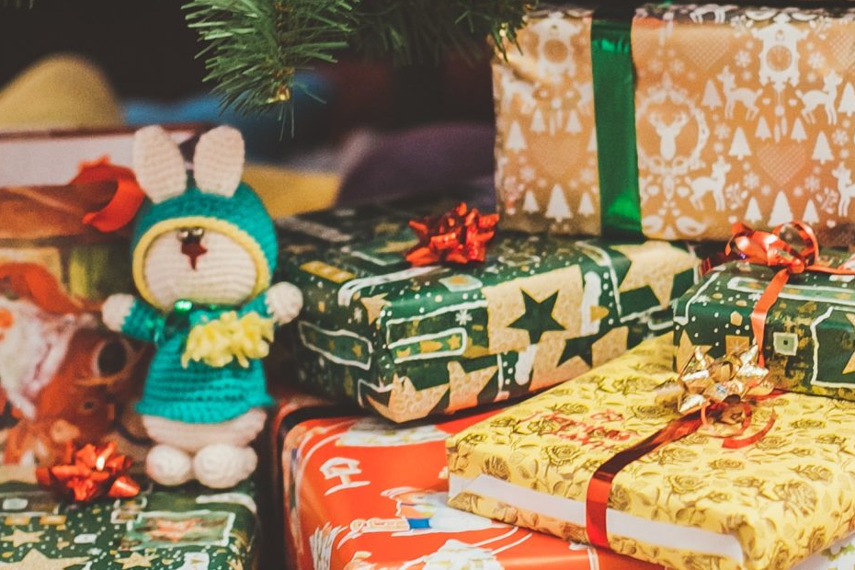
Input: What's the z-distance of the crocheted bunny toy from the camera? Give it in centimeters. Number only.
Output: 121
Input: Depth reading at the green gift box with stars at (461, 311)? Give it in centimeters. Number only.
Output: 118
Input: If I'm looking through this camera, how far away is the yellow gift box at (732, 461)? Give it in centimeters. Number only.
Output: 108
